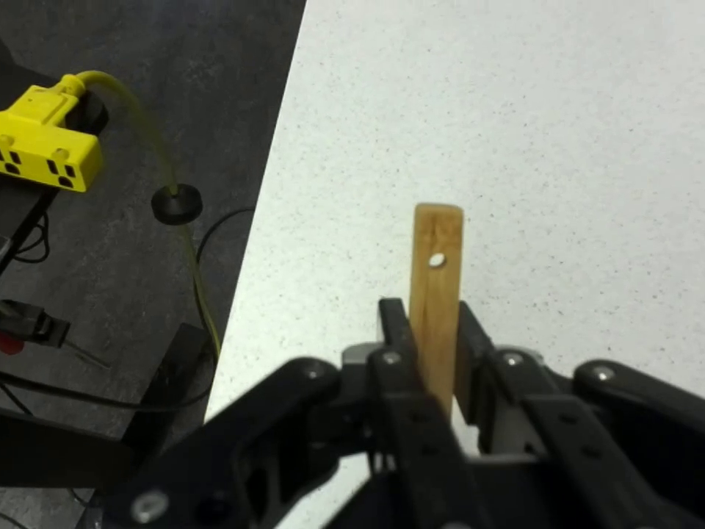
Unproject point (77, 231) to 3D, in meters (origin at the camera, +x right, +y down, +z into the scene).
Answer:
(-0.669, -0.080, 1.274)

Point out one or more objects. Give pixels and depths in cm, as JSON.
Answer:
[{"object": "ladle", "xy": [438, 294], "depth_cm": 14.8}]

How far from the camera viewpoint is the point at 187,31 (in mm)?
1573

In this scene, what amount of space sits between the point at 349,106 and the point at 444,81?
0.268 ft

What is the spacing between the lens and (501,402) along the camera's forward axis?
0.12 metres

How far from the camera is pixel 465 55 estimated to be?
17.97 inches

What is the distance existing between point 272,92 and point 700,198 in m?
1.27

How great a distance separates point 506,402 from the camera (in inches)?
4.45

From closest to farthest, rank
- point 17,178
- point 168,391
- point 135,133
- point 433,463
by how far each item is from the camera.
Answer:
point 433,463 < point 17,178 < point 168,391 < point 135,133

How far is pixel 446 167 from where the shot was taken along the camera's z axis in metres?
0.41

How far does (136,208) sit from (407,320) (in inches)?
51.03

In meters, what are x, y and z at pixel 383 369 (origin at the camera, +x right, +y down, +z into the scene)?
(0.007, 0.024, 0.124)

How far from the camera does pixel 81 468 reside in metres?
0.78

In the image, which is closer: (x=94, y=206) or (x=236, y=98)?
(x=94, y=206)

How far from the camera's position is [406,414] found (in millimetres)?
99

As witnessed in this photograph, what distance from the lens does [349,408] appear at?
0.12 meters

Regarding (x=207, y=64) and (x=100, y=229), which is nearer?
(x=100, y=229)

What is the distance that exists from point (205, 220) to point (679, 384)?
1152mm
